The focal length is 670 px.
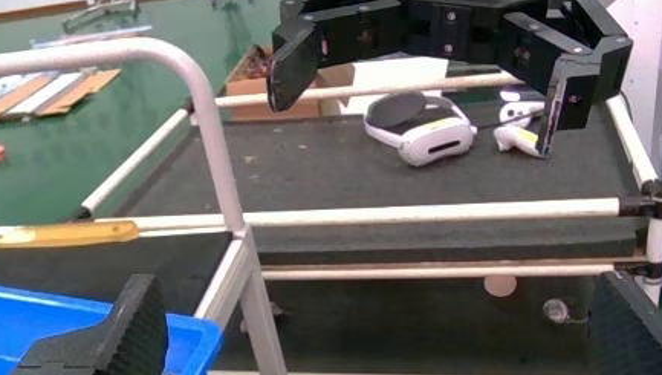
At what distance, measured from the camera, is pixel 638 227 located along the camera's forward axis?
1.23 meters

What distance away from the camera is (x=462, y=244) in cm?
124.9

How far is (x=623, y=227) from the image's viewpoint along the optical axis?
4.049ft

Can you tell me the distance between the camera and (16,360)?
1.955ft

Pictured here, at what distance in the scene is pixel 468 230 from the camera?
1287 millimetres

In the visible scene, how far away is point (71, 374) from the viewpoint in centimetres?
11.3

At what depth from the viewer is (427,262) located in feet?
4.17
